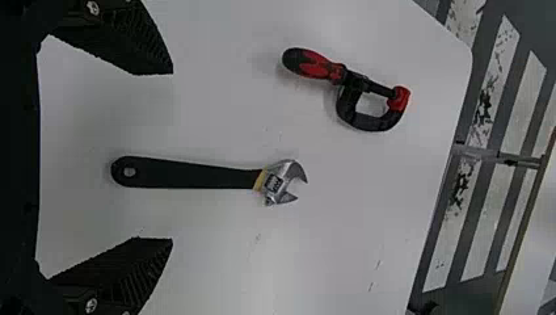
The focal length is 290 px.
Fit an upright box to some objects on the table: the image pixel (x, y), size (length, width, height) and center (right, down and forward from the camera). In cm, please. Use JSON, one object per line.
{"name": "red black c-clamp", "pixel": [303, 62], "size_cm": [19.8, 6.1, 3.7], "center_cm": [8.0, -6.9, 32.6]}

